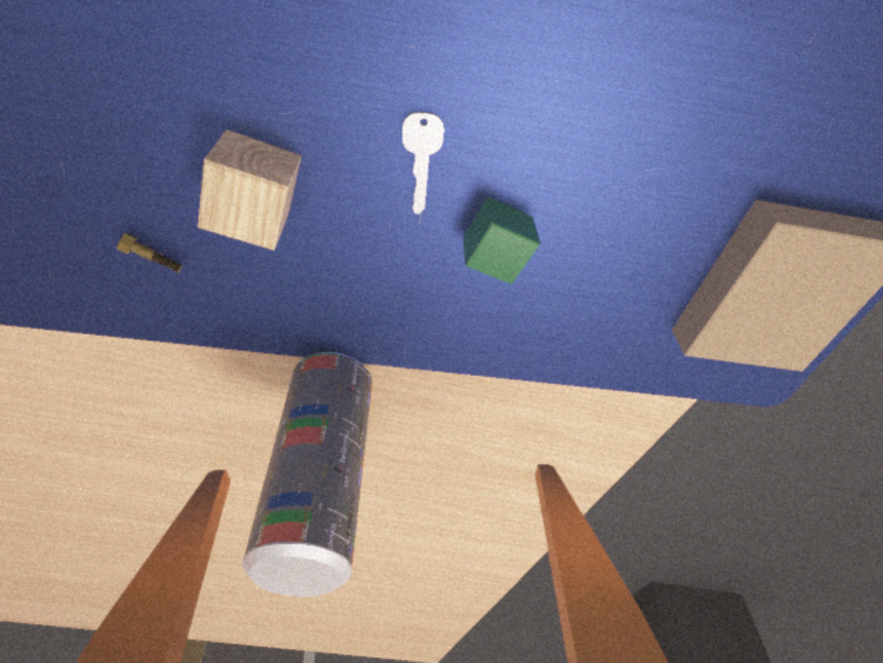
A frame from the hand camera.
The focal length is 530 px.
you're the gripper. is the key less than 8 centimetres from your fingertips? No
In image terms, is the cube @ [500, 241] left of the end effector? No
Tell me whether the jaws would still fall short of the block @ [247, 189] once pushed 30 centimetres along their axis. No
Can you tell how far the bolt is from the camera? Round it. 28 centimetres
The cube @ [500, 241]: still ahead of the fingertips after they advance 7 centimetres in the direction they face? Yes
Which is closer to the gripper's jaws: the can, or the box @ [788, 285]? The can
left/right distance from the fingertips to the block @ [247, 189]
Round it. Left 6 centimetres
